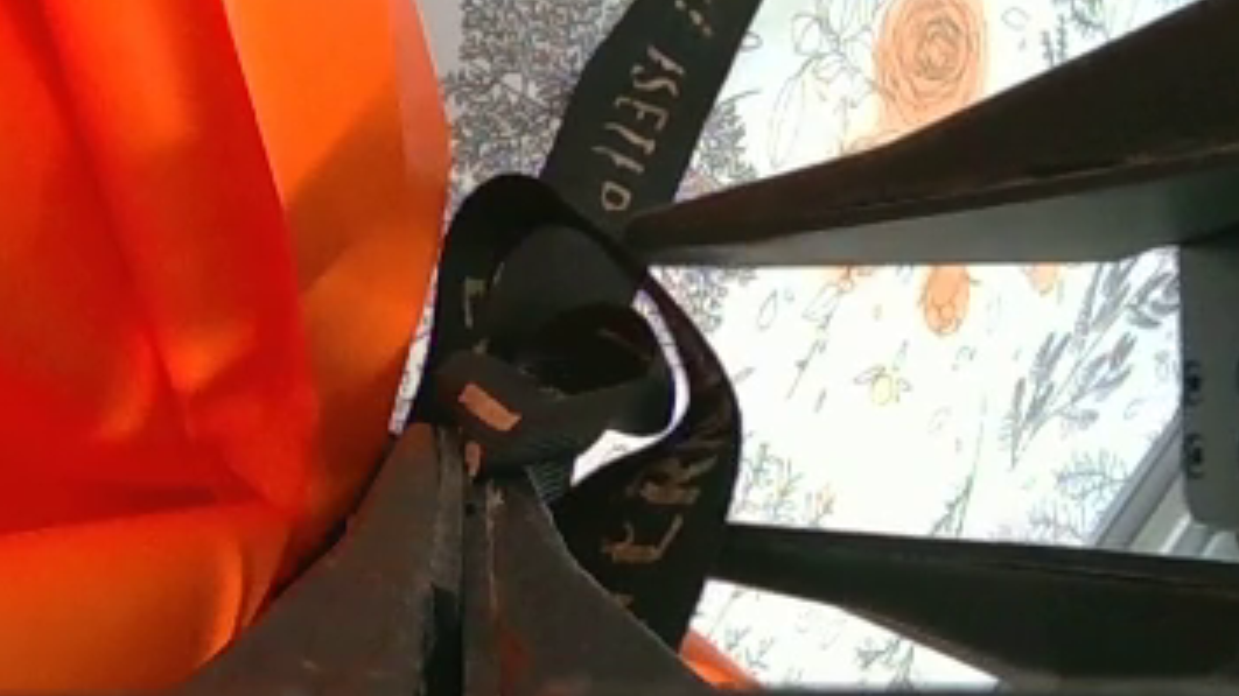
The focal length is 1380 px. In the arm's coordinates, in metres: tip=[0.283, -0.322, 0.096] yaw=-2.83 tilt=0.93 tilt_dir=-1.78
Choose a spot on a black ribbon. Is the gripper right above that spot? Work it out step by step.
Black ribbon: pixel (547, 361)
Going straight down, the gripper lands at: (366, 431)
Gap right in the image ≈ 0.021 m
Gap up in the image ≈ 0.008 m
Image right, in the arm's axes = (cos(yaw), sin(yaw)) = (cos(-2.83), sin(-2.83)) = (-0.952, -0.307)
Image up, in the arm's axes = (-sin(yaw), cos(yaw)) = (0.307, -0.952)
Move = gap right × image right + gap up × image up = 0.021 × (-0.952, -0.307) + 0.008 × (0.307, -0.952) = (-0.018, -0.014) m
Target = tip + move = (0.283, -0.322) + (-0.018, -0.014) = (0.265, -0.336) m
Length of the move = √((-0.018)² + (-0.014)²) = 0.023 m
Lined up (within 0.02 m)? 0.023 ≥ 0.02, so no
